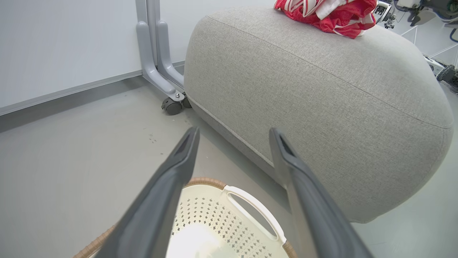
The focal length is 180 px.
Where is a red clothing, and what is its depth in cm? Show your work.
Position in the image: (329, 14)
Edge pixels: (292, 19), (375, 19)
Span in pixels = 375 - 292 = 83 px
Actual span: about 15.4 cm
Depth = focal length * actual span / span in pixels = 180 * 15.4 / 83 = 33.4 cm
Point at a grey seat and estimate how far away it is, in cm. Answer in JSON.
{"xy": [321, 90], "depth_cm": 27.5}
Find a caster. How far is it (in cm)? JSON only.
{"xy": [171, 105], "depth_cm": 57.5}
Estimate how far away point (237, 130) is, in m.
0.41
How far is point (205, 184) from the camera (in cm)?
28.5
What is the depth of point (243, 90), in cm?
35.7
